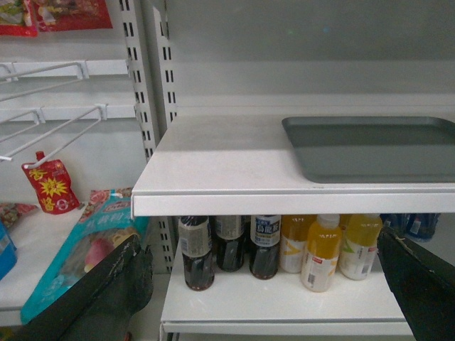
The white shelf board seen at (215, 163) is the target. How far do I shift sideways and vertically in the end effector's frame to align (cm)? It's 3.5 cm left and 15.8 cm down in the gripper's frame.
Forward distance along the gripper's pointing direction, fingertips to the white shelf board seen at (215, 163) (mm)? About 352 mm.
